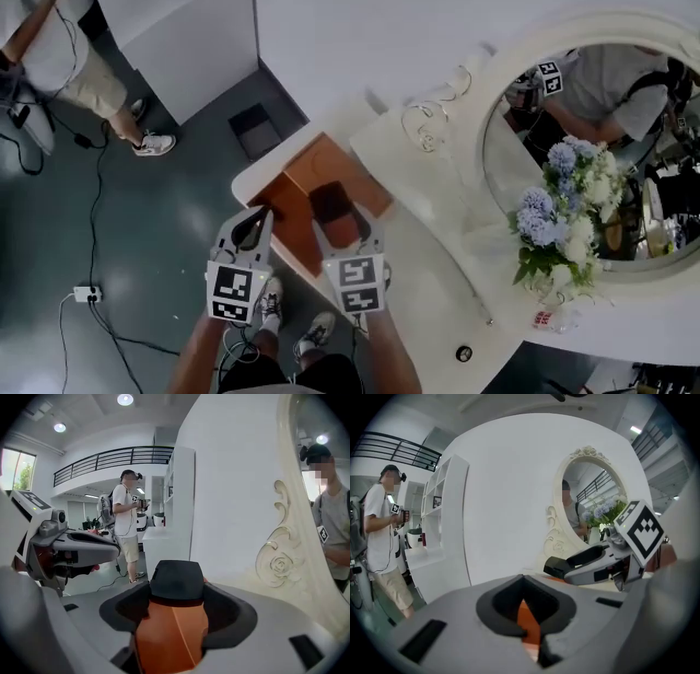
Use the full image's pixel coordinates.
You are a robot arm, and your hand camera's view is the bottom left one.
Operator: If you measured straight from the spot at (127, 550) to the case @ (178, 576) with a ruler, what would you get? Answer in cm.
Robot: 112.3 centimetres
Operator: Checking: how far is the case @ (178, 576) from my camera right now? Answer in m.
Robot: 0.111 metres
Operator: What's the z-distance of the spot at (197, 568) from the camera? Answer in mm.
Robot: 121 millimetres
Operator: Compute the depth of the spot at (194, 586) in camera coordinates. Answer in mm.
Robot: 101 millimetres
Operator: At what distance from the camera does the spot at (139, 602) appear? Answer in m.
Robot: 0.077 metres
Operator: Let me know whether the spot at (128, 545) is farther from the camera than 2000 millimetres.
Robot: No
